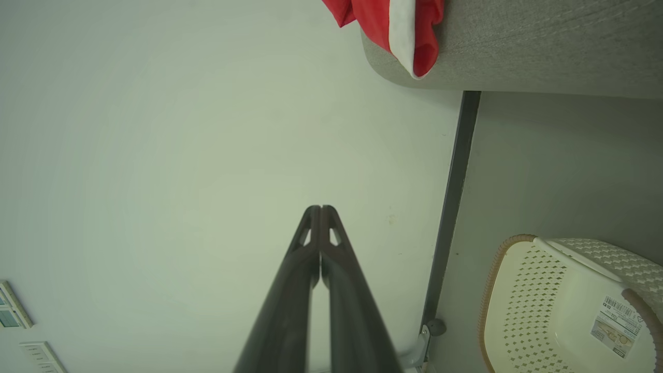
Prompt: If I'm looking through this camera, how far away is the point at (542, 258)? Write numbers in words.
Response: forty-three centimetres

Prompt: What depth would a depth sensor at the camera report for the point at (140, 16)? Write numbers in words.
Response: forty-four centimetres

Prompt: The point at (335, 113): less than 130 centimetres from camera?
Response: yep

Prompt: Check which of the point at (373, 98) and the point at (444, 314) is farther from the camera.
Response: the point at (444, 314)

